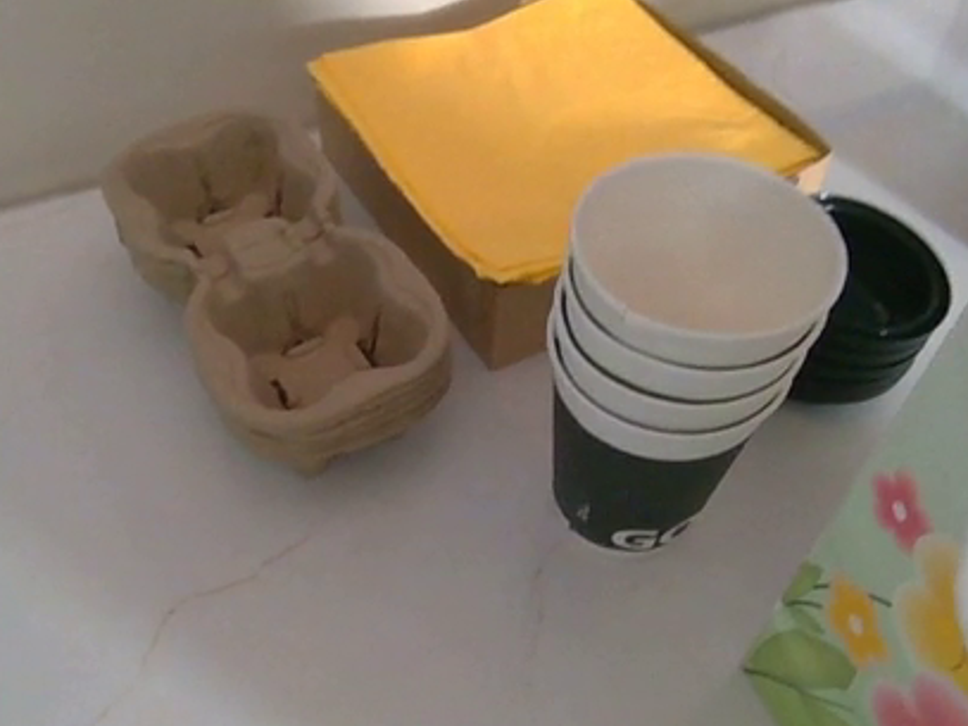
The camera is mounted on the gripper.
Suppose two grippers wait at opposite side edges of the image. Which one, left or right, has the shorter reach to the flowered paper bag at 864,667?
right
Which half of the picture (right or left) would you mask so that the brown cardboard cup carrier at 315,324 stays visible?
right
